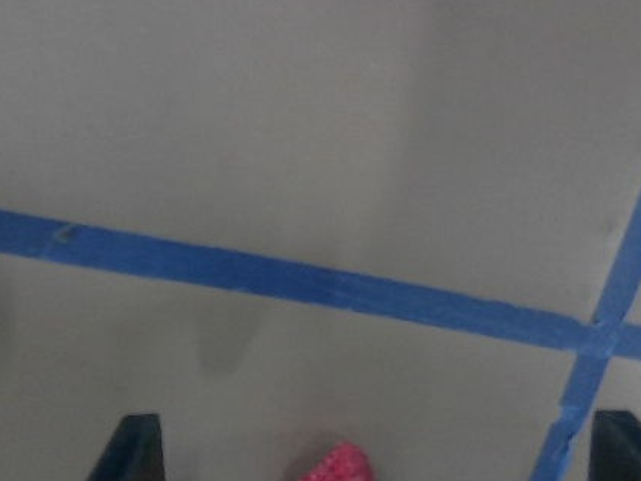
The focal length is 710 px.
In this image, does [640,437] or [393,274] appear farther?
[393,274]

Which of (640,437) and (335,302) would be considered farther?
(335,302)

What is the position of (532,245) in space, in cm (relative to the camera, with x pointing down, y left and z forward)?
(0.1, -5.3, 17.8)

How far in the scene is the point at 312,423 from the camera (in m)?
0.181

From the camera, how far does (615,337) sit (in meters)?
0.190

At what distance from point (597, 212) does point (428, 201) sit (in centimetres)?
4.5

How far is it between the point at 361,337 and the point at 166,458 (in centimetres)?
5.8

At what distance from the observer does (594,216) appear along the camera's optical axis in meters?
0.179

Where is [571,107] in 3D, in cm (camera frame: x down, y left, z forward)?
(-3.2, -6.0, 17.0)

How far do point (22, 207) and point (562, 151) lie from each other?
0.125 m

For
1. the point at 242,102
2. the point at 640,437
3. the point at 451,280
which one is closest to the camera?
the point at 640,437

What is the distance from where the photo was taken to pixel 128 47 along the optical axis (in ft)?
0.490

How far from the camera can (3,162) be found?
151mm

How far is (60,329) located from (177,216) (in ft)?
0.124

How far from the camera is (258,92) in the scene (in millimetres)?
156

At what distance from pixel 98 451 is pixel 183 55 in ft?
0.318

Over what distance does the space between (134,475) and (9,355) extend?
59 mm

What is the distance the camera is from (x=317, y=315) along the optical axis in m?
0.173

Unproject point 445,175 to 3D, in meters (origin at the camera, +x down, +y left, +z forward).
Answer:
(-0.015, -0.030, 0.169)

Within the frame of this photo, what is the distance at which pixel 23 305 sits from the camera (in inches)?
6.31

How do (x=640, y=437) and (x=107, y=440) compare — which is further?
(x=107, y=440)

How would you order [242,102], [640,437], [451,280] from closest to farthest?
[640,437], [242,102], [451,280]

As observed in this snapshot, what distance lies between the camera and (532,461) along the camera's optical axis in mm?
197
